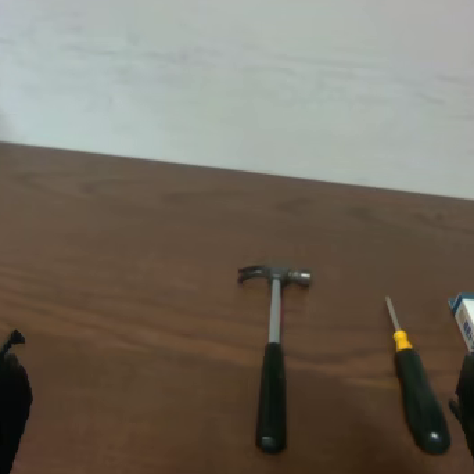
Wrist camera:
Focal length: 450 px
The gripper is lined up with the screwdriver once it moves 11.7 cm right and 15.5 cm down.
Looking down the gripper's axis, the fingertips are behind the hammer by 28.2 cm.
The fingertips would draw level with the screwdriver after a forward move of 13.5 cm.
